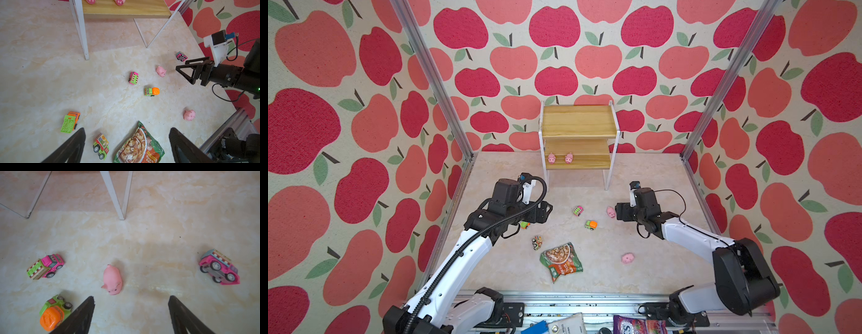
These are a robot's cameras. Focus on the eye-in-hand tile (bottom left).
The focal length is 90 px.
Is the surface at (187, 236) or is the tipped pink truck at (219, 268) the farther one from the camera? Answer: My answer is the surface at (187, 236).
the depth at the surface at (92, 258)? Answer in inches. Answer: The surface at (92, 258) sits about 7.8 in away.
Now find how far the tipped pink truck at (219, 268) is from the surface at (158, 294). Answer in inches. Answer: Around 3.9 in.
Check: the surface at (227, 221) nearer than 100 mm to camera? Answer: No.
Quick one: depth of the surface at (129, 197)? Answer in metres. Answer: It's roughly 0.234 m from the lens.
